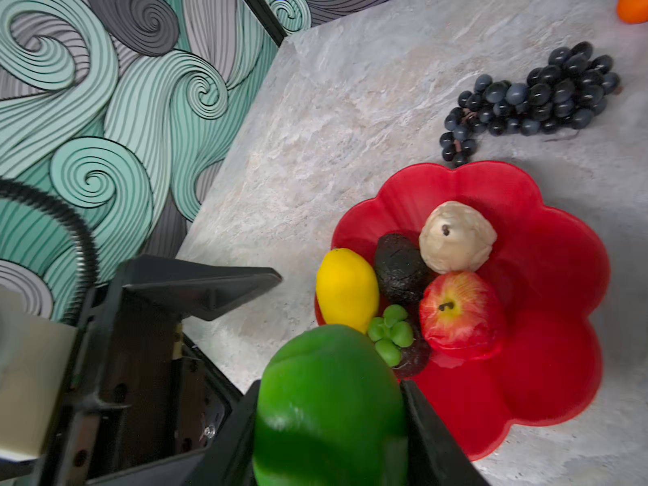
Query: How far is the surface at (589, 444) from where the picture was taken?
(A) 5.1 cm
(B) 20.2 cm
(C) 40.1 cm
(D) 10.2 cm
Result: (B)
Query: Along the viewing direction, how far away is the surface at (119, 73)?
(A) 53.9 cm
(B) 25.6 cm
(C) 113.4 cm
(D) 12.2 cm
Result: (A)
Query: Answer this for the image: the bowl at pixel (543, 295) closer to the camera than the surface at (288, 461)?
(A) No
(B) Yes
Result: (A)
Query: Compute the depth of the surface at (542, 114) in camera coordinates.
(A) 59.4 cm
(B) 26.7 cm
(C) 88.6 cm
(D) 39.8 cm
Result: (B)
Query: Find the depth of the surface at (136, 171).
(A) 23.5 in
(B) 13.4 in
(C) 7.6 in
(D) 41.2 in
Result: (A)
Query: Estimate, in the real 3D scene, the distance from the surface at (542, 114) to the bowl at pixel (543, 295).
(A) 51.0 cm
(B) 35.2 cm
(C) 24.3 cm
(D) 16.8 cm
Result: (D)
